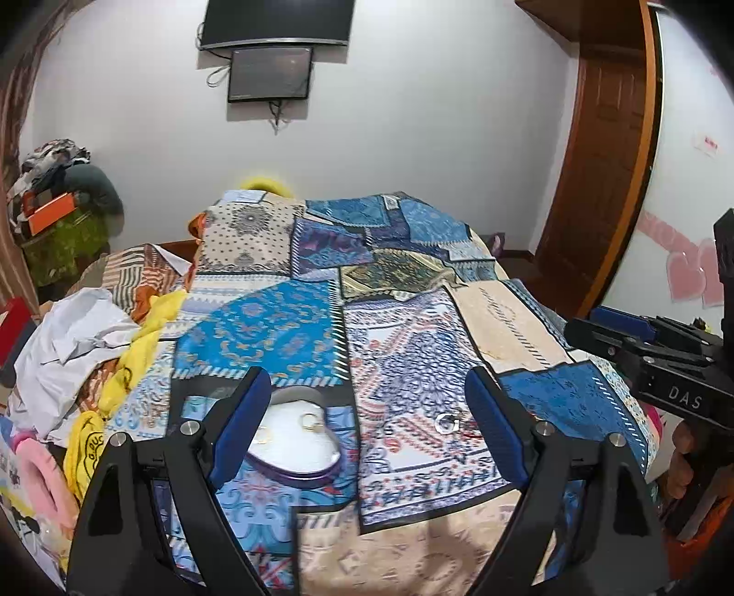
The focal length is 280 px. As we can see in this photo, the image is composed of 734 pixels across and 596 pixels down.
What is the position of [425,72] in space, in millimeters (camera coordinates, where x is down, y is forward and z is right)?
(-1245, 1181, 324)

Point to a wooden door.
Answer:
[601, 174]

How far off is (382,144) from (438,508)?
1.591 m

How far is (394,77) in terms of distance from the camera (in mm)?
1173

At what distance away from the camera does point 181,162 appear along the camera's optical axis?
1.125 meters

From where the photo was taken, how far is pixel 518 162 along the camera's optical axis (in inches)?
65.19

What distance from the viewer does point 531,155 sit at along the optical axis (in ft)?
5.387

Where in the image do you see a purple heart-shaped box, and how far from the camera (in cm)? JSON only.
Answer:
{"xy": [317, 475], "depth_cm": 19.7}

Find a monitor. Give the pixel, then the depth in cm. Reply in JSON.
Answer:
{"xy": [271, 74], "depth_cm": 96.1}

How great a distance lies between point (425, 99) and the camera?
1283 millimetres

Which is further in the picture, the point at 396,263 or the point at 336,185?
the point at 336,185

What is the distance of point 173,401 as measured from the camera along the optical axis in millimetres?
256

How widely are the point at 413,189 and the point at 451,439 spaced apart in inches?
63.27

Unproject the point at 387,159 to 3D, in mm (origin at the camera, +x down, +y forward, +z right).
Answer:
(-771, 1463, 111)

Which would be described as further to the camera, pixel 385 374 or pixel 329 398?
pixel 385 374

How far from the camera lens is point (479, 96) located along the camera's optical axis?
4.329ft

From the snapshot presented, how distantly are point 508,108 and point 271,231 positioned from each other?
1.765 metres

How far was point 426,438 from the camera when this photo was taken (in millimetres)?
228

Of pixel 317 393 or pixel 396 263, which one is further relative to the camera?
pixel 396 263

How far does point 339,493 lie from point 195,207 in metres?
1.578
